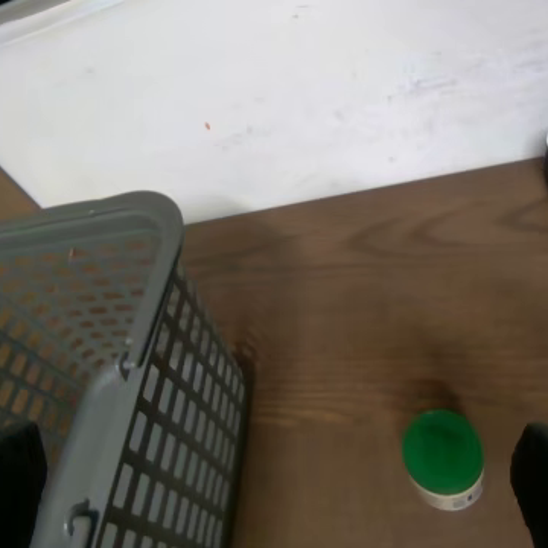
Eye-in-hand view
Question: Ranking the grey basket and the green-lidded jar by distance from the camera, which comes out farther?
Answer: The grey basket

Question: Is the green-lidded jar's width under 0.1 m? Answer yes or no.
Answer: Yes

Question: Work out how far the grey basket @ <49, 329> is from the green-lidded jar @ <442, 442>. Answer in m.
Answer: 0.444 m

Question: What does the green-lidded jar measure lengthwise (m)?
Answer: 0.088 m

